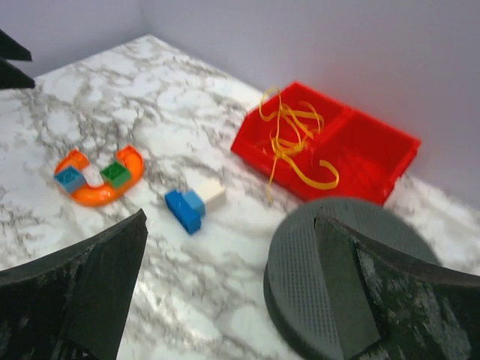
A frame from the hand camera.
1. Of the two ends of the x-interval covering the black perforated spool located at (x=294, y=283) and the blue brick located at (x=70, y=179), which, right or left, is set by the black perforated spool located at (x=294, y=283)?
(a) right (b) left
(a)
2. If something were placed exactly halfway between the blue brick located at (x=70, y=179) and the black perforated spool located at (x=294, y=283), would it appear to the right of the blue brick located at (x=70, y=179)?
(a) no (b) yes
(b)
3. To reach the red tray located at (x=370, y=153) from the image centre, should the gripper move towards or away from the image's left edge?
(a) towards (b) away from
(b)
